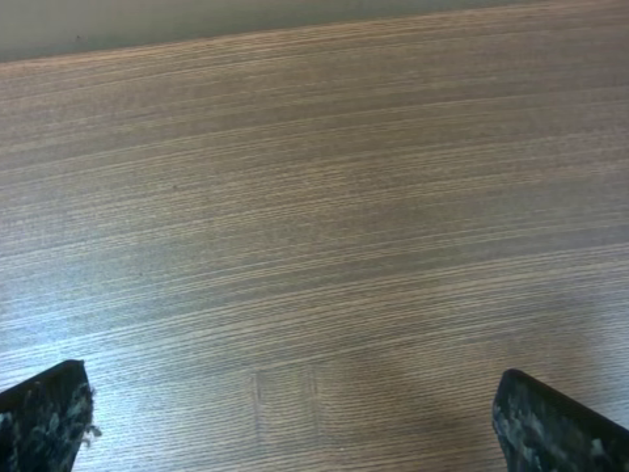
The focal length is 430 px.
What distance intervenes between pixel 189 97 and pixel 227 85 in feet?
0.109

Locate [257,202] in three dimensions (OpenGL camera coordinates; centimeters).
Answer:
(-4.3, 2.5, -31.6)

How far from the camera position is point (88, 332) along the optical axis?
280 millimetres

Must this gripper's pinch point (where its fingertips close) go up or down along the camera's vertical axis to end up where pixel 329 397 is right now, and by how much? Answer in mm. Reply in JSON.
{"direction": "down", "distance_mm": 69}

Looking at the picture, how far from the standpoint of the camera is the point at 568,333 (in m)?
0.287

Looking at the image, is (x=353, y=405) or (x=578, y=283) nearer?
(x=353, y=405)

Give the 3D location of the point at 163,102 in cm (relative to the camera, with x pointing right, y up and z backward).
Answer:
(-12.6, 11.0, -34.7)

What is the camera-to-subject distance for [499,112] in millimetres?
348

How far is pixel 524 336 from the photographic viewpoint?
0.286m

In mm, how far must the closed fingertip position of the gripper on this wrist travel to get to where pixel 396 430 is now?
197

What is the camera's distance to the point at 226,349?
0.278 metres

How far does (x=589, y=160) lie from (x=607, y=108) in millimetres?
56

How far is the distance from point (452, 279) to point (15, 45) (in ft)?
1.357

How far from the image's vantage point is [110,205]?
1.029ft

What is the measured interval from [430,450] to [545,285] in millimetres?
137

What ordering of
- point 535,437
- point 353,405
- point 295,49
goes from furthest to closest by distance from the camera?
point 295,49, point 353,405, point 535,437

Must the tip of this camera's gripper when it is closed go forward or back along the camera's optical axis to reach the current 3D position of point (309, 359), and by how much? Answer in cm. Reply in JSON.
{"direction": "forward", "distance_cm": 18.2}

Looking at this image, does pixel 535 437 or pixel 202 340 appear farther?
pixel 202 340

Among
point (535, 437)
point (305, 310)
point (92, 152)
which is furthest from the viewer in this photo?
point (92, 152)

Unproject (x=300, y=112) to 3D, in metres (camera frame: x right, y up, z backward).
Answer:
(-0.012, 0.101, -0.345)

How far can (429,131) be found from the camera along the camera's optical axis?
34.1 cm

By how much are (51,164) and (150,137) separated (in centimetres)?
7.9

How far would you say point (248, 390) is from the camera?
0.885ft

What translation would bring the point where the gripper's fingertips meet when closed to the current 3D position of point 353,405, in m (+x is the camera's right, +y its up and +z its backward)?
(0.029, -0.073, -0.173)

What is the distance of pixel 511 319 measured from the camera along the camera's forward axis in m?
0.289

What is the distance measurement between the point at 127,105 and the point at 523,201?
1.056ft

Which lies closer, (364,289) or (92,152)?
(364,289)
